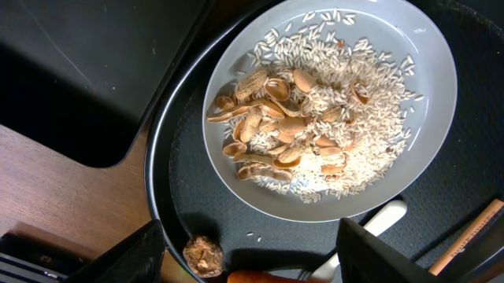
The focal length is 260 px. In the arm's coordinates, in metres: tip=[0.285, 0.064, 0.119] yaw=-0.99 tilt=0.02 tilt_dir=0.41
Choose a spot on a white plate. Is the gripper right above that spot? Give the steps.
White plate: pixel (425, 103)
Where the gripper would land: (251, 125)
Gap right in the image ≈ 0.137 m
Gap up in the image ≈ 0.017 m
Image right, in the arm's axes = (cos(yaw), sin(yaw)) = (cos(-0.99), sin(-0.99)) = (0.549, -0.836)
Image up, in the arm's axes = (-sin(yaw), cos(yaw)) = (0.836, 0.549)
Move = gap right × image right + gap up × image up = 0.137 × (0.549, -0.836) + 0.017 × (0.836, 0.549) = (0.089, -0.105) m
New position = tip + move = (0.285, 0.064) + (0.089, -0.105) = (0.374, -0.041) m
Distance to move = √(0.089² + (-0.105)²) = 0.138 m
Lined up (within 0.02 m)? 0.138 ≥ 0.02, so no
